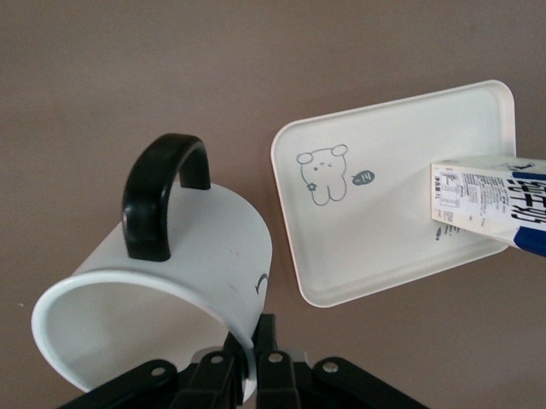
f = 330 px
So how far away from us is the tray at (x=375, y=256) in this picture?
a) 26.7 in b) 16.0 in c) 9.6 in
b)
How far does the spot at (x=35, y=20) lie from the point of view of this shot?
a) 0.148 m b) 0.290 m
b)
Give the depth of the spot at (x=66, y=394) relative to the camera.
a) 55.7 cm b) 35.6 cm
b)
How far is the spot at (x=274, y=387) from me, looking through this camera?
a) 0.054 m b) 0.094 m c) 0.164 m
b)
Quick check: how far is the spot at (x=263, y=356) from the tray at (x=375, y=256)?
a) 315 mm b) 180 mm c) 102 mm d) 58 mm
a)
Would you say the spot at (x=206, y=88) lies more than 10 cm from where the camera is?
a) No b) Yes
b)
